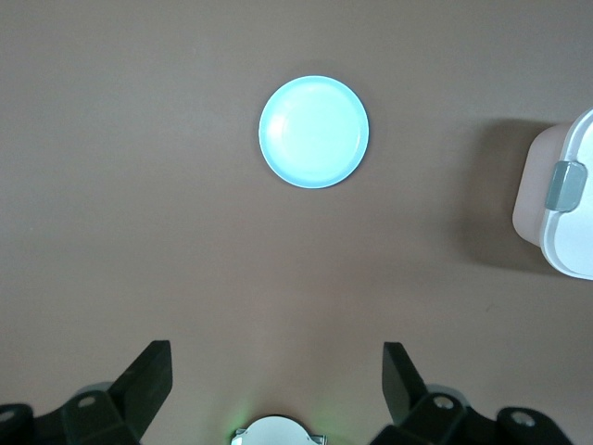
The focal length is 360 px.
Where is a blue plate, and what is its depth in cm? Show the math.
Pixel: (312, 133)
Edges: (314, 75), (314, 188)
Span in pixels = 188 − 75 = 113 px
True span ≈ 18.7 cm
Depth = focal length × true span / span in pixels = 360 × 18.7 / 113 = 59.6 cm
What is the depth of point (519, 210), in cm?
59.2
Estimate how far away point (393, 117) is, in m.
0.609
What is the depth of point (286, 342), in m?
0.700
